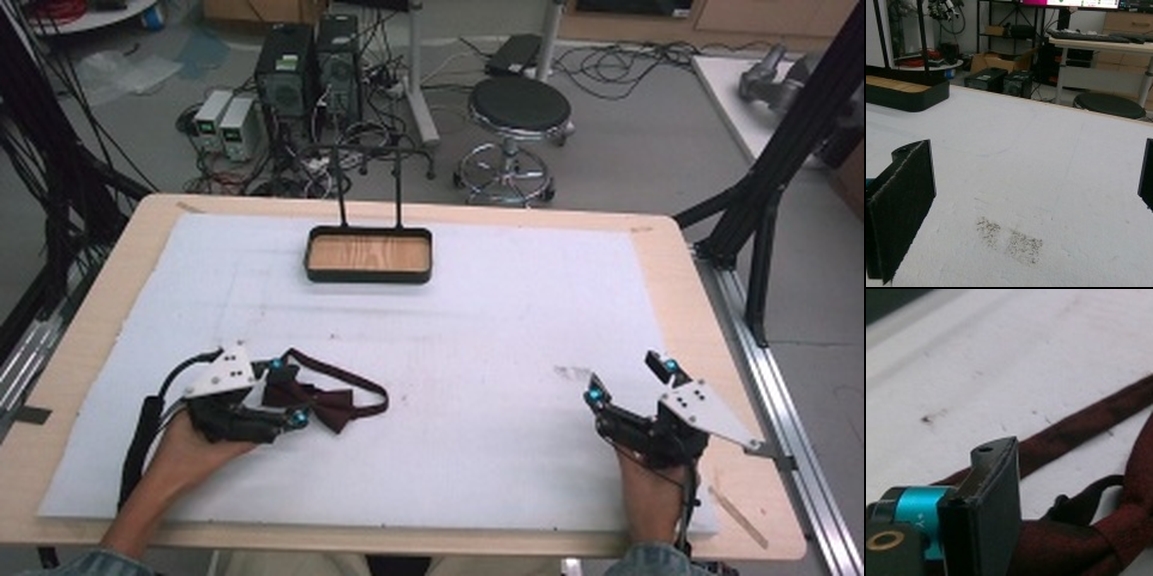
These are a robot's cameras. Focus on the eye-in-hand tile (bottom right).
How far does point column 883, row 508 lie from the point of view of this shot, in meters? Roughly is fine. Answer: Around 0.08 m.
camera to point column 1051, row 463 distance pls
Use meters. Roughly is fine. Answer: Around 0.17 m.
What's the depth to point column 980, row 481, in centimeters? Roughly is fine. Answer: It's roughly 8 cm from the lens.
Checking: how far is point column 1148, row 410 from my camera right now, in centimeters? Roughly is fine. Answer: 18 cm, roughly.
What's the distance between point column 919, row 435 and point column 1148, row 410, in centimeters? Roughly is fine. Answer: I'd say 11 cm.
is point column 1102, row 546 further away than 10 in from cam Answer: nope
